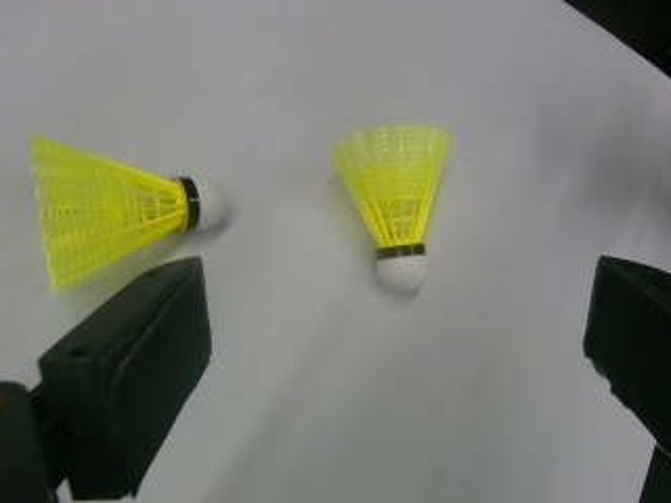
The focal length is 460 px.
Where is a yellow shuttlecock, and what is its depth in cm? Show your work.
Pixel: (110, 206)
Edge pixels: (39, 214), (212, 182)
Apparent span = √((212 - 39)² + (214 - 182)²) = 176 px
Real span ≈ 7.3 cm
Distance from the camera = focal length · real span / apparent span = 460 · 7.3 / 176 = 19.1 cm
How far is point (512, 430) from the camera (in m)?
0.233
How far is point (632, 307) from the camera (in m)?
0.082
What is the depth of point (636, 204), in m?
0.326
